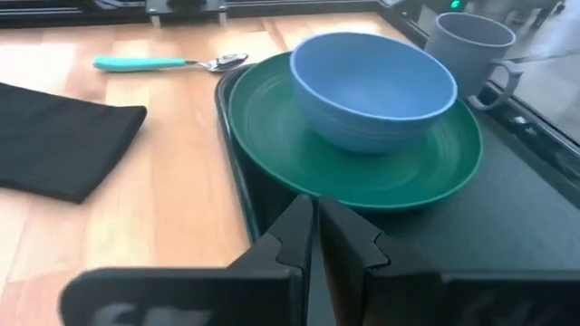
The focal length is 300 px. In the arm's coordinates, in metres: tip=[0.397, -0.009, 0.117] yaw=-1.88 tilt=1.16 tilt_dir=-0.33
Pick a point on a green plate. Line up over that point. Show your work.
Green plate: at (363, 167)
Going straight down, the gripper lands at: (296, 322)
Error right in the picture ≈ 0.068 m
Error up in the picture ≈ 0.138 m
Picture right, in the arm's axes = (cos(yaw), sin(yaw)) = (cos(-1.88), sin(-1.88)) = (-0.304, -0.953)
Picture up, in the arm's axes = (-sin(yaw), cos(yaw)) = (0.953, -0.304)
Move = error right · picture right + error up · picture up = 0.068 · (-0.304, -0.953) + 0.138 · (0.953, -0.304) = (0.111, -0.107) m
New position = tip + move = (0.397, -0.009) + (0.111, -0.107) = (0.508, -0.116) m
Distance to move = √(0.111² + (-0.107)²) = 0.154 m
Lined up to begin with (within 0.02 m)? 0.154 ≥ 0.02, so no
